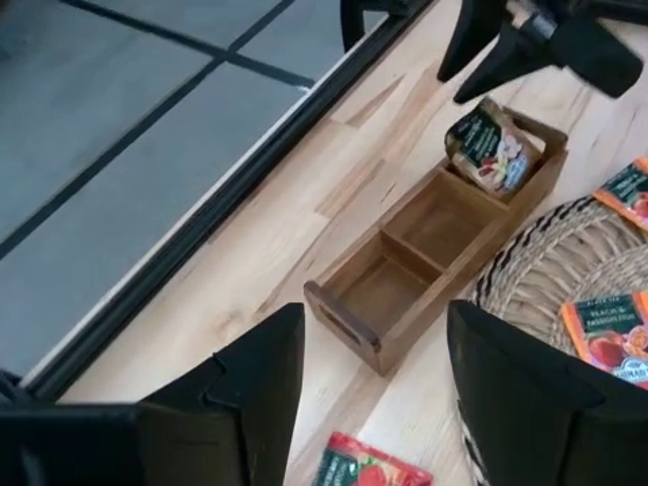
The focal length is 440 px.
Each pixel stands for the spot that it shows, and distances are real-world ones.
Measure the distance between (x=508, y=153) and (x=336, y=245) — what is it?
0.166m

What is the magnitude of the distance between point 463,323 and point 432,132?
1.318ft

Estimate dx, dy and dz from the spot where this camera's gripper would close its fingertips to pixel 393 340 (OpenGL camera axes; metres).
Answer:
(0.034, -0.047, -0.188)

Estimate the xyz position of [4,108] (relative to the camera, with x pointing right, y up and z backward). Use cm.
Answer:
(-156.3, 65.9, -218.5)

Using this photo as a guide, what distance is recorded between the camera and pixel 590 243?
35.5cm

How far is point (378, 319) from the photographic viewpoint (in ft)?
1.138

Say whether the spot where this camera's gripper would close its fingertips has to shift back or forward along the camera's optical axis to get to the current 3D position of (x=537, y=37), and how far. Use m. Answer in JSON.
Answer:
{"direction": "forward", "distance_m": 0.169}

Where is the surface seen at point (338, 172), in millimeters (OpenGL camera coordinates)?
(15, 73, -454)

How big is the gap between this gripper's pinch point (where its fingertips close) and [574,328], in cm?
27.3

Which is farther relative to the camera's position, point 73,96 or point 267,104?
point 73,96

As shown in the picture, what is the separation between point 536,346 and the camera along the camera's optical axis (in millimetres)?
78

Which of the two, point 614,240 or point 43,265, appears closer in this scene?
point 614,240

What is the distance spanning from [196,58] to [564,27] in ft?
7.181

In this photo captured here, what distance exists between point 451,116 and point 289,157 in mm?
180

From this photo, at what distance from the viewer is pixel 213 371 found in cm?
7.1

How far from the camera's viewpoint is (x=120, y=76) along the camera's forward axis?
218.1 cm

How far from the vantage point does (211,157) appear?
1757 mm

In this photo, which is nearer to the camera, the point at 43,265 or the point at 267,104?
the point at 43,265

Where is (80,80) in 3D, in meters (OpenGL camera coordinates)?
(-1.212, 0.811, -2.213)

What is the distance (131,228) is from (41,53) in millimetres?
1504

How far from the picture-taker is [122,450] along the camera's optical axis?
0.117 feet

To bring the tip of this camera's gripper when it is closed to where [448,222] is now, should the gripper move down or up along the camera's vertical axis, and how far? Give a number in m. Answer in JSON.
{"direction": "up", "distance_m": 0.038}

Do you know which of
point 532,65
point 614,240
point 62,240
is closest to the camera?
point 532,65

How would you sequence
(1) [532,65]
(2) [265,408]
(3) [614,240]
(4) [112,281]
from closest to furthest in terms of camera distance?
(2) [265,408], (1) [532,65], (3) [614,240], (4) [112,281]

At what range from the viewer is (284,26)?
2179 mm

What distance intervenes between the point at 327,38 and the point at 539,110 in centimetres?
181.9

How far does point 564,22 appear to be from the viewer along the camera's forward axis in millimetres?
257
